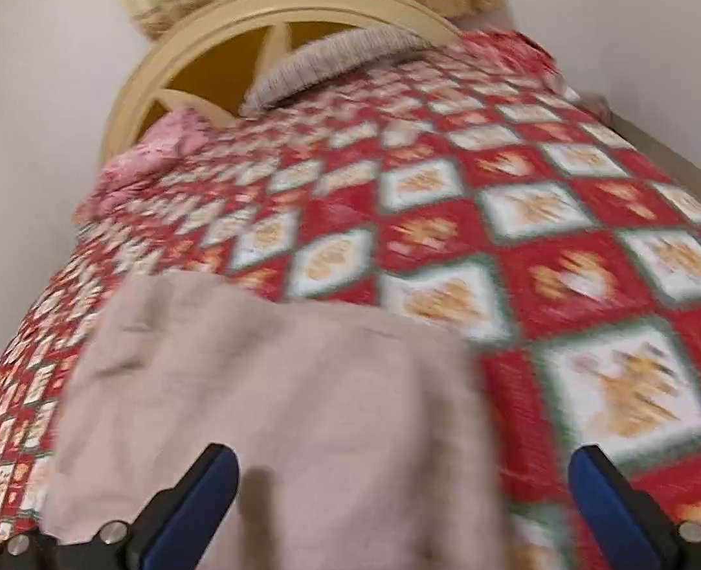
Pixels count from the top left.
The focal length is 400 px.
**Question:** please estimate depth for the striped pillow
Answer in centimetres. No need to be exact. Write unknown for anything that's not in the picture.
**Answer:** Approx. 114 centimetres

**Question:** At which pixel can you see the bedspread, and how far away, in centimetres? Write unknown for anything that's not in the picture.
**Answer:** (639, 314), 20 centimetres

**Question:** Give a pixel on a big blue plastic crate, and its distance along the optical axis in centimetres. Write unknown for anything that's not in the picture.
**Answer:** unknown

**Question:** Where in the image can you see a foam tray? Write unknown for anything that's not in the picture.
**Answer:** unknown

**Question:** Compared to the point at (353, 239), how much farther from the lens is the point at (96, 309), in centimetres? No need to be exact.
**Answer:** Approx. 21 centimetres

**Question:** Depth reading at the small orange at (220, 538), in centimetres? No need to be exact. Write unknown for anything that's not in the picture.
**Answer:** unknown

